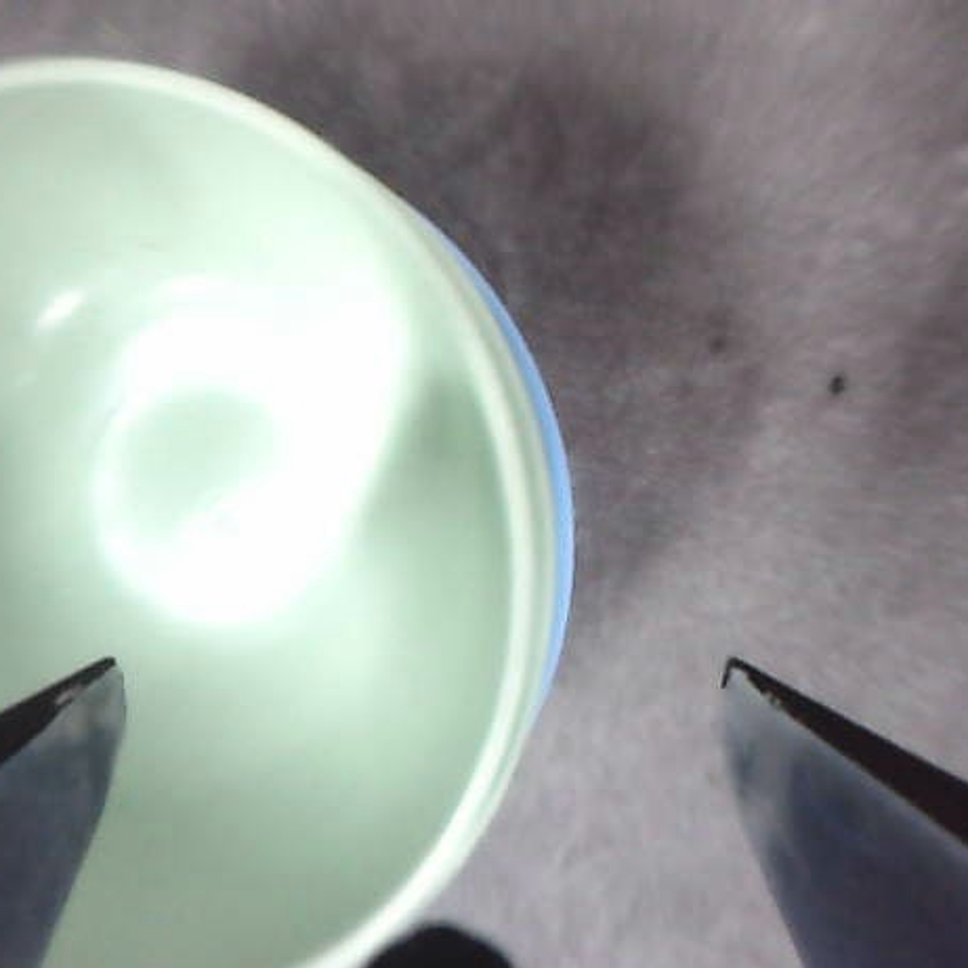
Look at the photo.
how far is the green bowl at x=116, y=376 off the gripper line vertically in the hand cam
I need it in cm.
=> Up 2.4 cm.
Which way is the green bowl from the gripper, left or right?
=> Left.
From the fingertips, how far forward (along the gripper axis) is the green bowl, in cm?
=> 8.2 cm.
